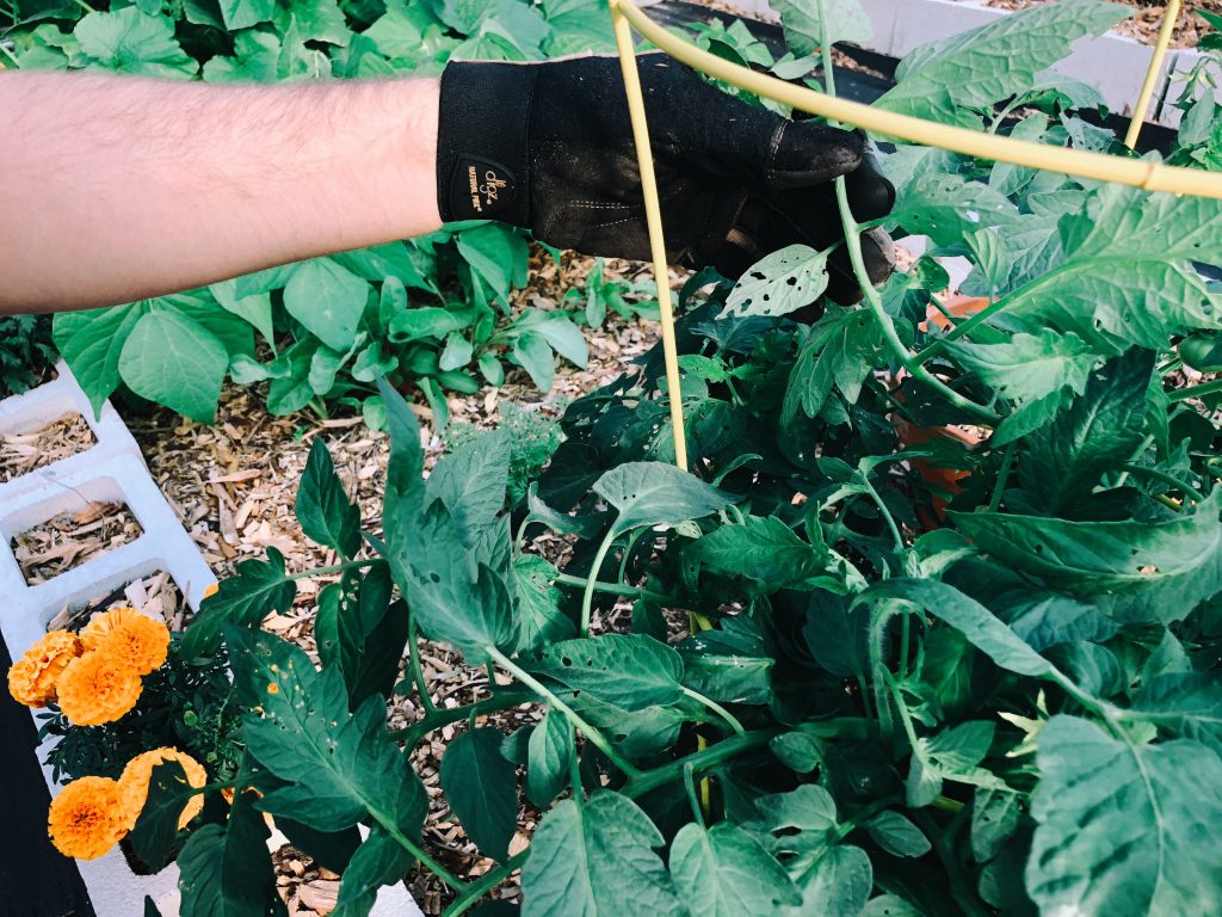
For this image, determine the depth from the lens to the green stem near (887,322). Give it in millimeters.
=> That's 485 millimeters.
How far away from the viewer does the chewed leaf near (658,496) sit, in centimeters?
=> 50.7 centimeters or so.
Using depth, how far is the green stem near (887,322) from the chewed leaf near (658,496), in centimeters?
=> They're about 12.1 centimeters apart.
